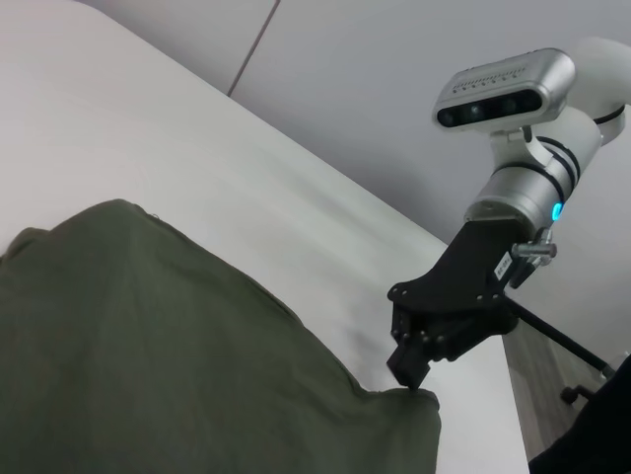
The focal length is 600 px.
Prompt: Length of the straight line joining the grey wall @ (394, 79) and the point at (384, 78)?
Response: 1.3 cm

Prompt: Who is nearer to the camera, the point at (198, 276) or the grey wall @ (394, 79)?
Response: the point at (198, 276)

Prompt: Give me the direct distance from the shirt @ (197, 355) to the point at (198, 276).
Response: 6.1 cm

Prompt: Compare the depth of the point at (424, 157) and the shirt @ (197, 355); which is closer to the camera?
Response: the shirt @ (197, 355)

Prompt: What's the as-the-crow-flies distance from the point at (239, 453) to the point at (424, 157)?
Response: 55.9 cm

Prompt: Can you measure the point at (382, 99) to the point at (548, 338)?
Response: 261.9 cm

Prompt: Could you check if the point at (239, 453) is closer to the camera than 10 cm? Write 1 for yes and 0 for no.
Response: 0

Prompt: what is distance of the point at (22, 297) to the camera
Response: 24.2 cm

